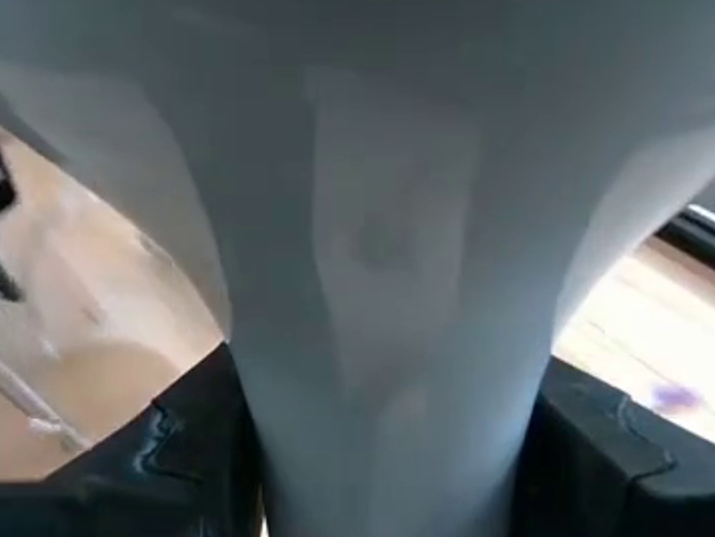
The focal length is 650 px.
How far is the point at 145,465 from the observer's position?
6.0 cm

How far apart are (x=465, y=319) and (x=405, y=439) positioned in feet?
0.055

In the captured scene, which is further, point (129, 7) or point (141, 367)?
point (141, 367)

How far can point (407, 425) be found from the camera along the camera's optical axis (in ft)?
0.226

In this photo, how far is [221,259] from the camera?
61 millimetres

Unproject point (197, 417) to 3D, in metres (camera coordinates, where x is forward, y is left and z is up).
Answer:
(0.070, 0.017, -0.016)

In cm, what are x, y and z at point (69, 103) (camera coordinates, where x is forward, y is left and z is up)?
(5.0, 2.3, 1.3)

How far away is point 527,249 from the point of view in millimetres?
57

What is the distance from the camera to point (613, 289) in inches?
17.23

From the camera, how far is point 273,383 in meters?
0.069

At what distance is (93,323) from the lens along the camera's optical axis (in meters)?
0.456

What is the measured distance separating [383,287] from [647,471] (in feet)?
0.100

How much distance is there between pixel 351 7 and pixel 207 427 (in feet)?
0.149

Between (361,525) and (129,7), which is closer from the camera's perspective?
(129,7)

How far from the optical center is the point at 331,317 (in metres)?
0.061

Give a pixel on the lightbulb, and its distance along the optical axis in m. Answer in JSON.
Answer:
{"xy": [359, 175], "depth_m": 0.052}

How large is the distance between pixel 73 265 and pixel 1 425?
0.131 metres

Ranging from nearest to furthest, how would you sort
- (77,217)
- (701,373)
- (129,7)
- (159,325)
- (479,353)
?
(129,7), (479,353), (701,373), (159,325), (77,217)
